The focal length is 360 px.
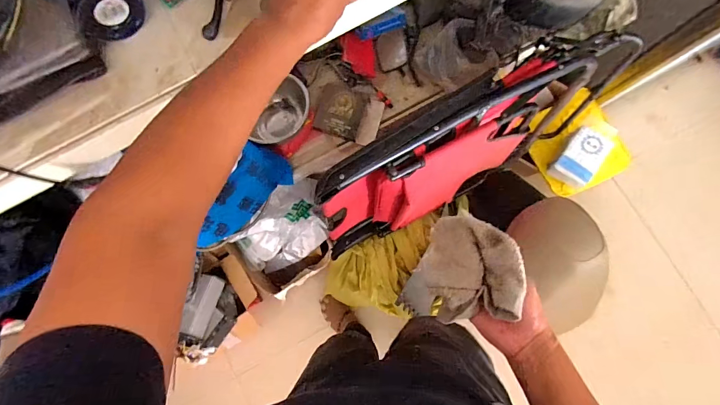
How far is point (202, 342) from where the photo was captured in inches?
42.09

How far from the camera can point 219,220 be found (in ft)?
2.806

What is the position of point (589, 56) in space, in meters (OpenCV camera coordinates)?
(0.507, -0.324, 0.836)

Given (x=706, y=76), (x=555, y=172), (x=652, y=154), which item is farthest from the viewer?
(x=652, y=154)

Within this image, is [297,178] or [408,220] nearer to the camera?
[297,178]

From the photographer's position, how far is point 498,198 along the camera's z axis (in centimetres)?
126.6

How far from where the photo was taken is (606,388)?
1796mm

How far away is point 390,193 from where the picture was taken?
1.112 meters

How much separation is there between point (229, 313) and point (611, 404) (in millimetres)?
1821

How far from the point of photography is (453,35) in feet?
3.180

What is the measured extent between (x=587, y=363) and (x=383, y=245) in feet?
4.313

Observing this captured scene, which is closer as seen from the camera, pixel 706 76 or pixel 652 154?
pixel 706 76

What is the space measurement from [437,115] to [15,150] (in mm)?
694

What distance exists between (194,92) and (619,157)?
1447 mm

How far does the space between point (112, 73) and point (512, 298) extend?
555mm

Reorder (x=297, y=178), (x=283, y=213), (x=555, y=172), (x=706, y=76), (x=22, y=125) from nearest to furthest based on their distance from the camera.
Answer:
(x=22, y=125), (x=297, y=178), (x=283, y=213), (x=555, y=172), (x=706, y=76)

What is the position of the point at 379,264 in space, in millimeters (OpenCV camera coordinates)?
(59, 204, 1200)

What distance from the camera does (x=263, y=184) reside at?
35.79 inches

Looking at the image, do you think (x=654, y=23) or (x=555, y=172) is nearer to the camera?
(x=654, y=23)

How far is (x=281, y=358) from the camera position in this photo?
1335mm

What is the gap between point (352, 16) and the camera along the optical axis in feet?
1.643

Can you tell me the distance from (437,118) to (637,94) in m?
1.231

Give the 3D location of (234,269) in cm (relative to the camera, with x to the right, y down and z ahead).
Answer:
(-41.8, 22.0, 117.2)
